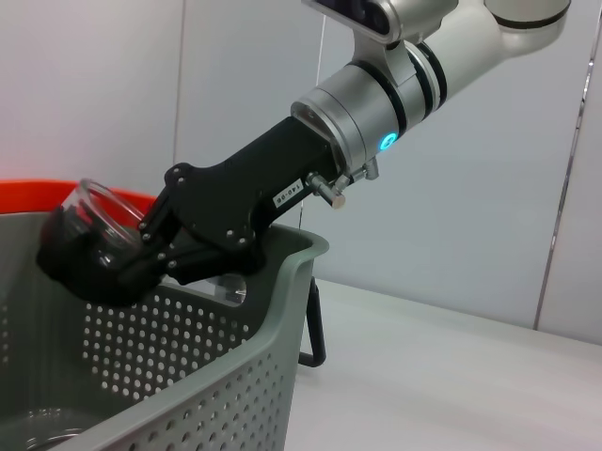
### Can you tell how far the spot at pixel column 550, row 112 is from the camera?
Depth: 78.5 centimeters.

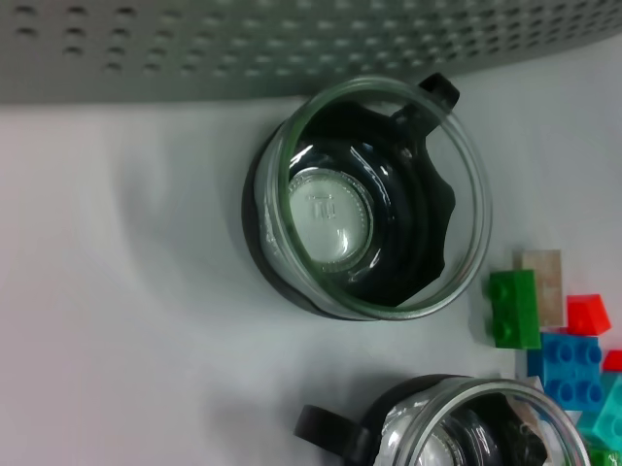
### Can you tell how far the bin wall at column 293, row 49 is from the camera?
Depth: 16.6 centimeters.

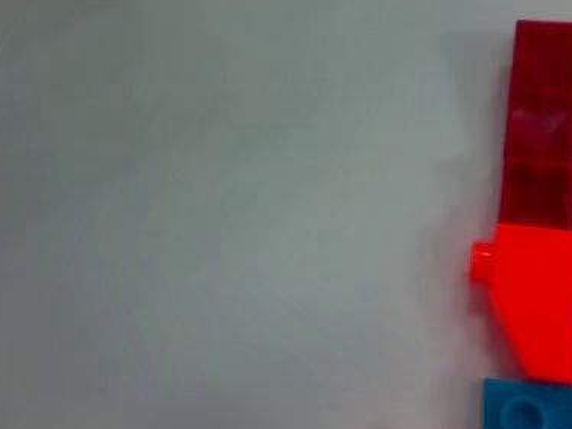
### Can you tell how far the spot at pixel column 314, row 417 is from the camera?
Depth: 21.3 centimeters.

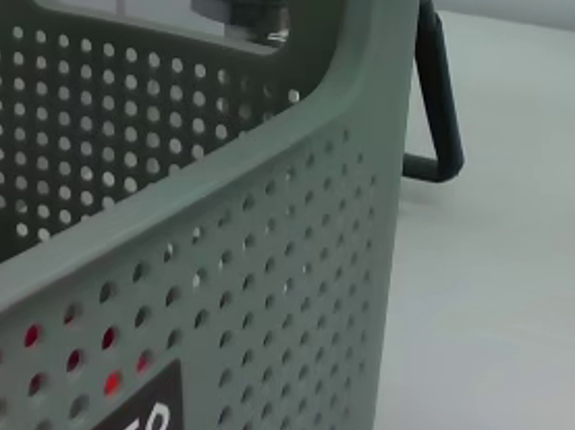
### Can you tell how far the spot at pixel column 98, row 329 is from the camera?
Depth: 24.7 centimeters.

